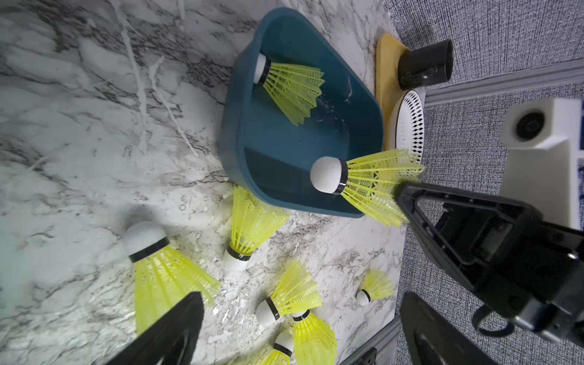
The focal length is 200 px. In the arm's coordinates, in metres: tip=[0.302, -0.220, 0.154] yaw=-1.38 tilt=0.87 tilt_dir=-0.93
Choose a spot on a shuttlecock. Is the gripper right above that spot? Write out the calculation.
Shuttlecock: pixel (290, 82)
Spot straight below the gripper: (188, 229)
Gap right in the picture ≈ 0.092 m
Gap up in the picture ≈ 0.133 m
Picture right, in the arm's axes = (cos(yaw), sin(yaw)) = (cos(-1.38), sin(-1.38)) = (0.190, -0.982)
Picture up, in the arm's axes = (-sin(yaw), cos(yaw)) = (0.982, 0.190)
Move = gap right × picture right + gap up × picture up = 0.092 × (0.190, -0.982) + 0.133 × (0.982, 0.190) = (0.148, -0.065) m
New position = tip + move = (0.302, -0.220) + (0.148, -0.065) = (0.450, -0.285) m
Length of the move = √(0.148² + (-0.065)²) = 0.162 m
Lined up (within 0.02 m)? 0.162 ≥ 0.02, so no
